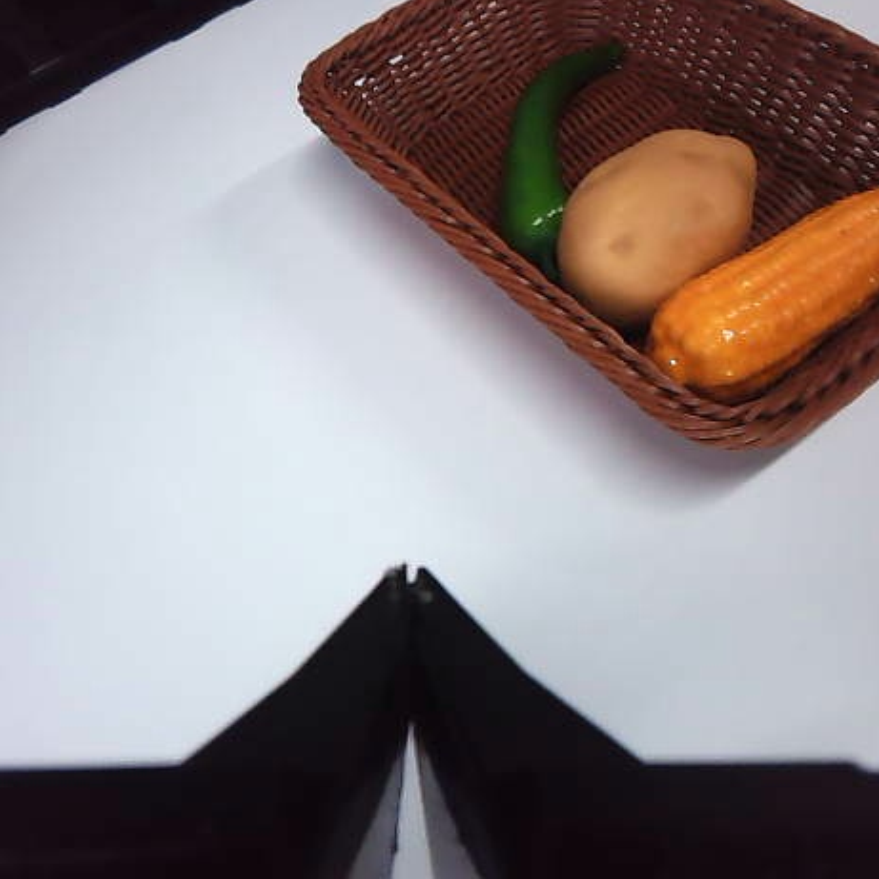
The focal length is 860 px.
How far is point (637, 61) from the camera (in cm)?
45.8
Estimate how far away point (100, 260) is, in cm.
46.5
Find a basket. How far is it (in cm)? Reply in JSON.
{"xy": [841, 117], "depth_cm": 37.9}
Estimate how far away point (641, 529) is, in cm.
33.3
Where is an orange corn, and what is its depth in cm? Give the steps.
Position in the image: (744, 321)
Opposite edges: (767, 242), (819, 338)
Apparent span = √((819 - 767)² + (338 - 242)²) = 109 px
Actual span ≈ 4.1 cm
Depth = focal length × actual span / apparent span = 860 × 4.1 / 109 = 32.3 cm
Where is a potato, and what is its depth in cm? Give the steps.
Position in the image: (664, 210)
Opposite edges: (612, 159), (698, 271)
Apparent span = √((698 - 612)² + (271 - 159)²) = 141 px
Actual span ≈ 5.8 cm
Depth = focal length × actual span / apparent span = 860 × 5.8 / 141 = 35.4 cm
